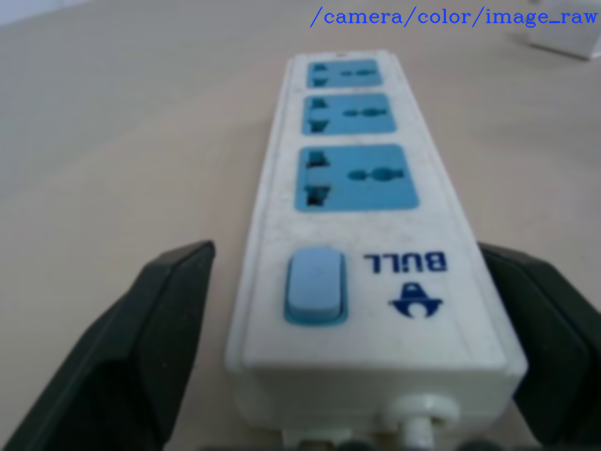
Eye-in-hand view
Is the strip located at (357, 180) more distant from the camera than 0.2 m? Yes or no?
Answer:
No
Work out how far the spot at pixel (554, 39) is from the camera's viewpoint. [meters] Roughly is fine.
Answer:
0.25
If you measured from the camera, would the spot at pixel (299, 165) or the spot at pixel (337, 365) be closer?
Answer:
spot at pixel (337, 365)
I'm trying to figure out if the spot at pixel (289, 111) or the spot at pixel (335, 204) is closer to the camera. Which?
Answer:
spot at pixel (335, 204)
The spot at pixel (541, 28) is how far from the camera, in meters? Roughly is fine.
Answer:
0.26
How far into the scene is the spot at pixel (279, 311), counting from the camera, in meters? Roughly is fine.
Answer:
0.07
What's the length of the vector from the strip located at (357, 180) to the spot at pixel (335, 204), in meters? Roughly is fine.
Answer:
0.02
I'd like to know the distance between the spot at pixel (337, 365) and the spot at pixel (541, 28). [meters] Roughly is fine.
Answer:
0.30
